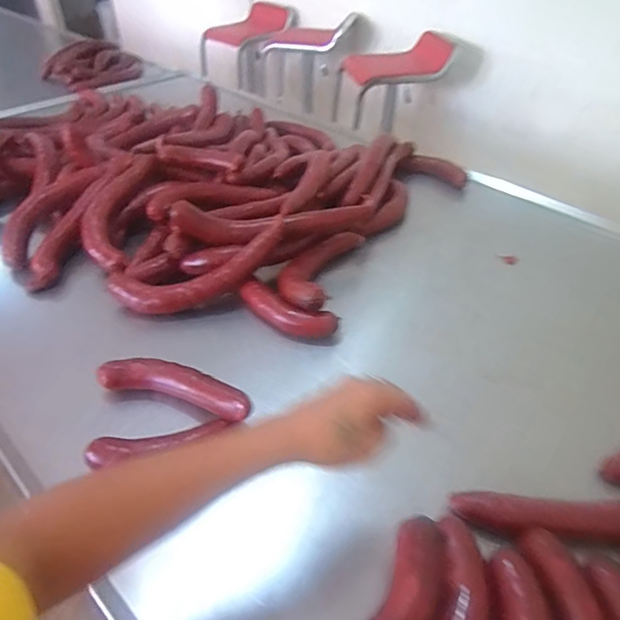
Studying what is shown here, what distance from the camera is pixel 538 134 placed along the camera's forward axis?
2.399 m

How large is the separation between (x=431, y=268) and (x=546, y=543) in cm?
50.9

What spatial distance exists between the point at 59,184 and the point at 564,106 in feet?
7.464

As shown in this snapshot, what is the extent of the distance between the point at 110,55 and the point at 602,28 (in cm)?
202.5

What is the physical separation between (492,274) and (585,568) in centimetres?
51.6

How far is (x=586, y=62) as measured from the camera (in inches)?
83.35

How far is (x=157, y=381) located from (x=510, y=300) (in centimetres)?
57.9

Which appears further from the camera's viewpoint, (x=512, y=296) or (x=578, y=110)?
(x=578, y=110)

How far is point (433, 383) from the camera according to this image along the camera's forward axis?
66.9 centimetres

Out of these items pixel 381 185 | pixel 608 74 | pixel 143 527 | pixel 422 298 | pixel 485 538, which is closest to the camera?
pixel 143 527

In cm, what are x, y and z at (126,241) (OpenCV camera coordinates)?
(-35.7, -13.3, 92.7)

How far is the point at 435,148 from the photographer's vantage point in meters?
2.737

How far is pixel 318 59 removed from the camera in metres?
2.568

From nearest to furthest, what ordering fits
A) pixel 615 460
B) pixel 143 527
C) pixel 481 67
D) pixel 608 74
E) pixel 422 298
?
pixel 143 527, pixel 615 460, pixel 422 298, pixel 608 74, pixel 481 67

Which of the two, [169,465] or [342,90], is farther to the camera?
[342,90]

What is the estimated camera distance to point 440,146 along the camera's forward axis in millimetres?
2717

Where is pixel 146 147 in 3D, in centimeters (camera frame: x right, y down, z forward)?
(-34.4, -34.3, 100.6)

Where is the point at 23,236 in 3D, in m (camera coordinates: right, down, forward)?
(-0.519, -0.134, 0.863)

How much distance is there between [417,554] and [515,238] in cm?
73.3

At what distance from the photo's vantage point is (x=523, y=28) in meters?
2.282

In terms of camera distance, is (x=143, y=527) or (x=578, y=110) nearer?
(x=143, y=527)

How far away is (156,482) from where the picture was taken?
0.335 meters

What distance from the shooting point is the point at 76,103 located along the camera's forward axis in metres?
1.450
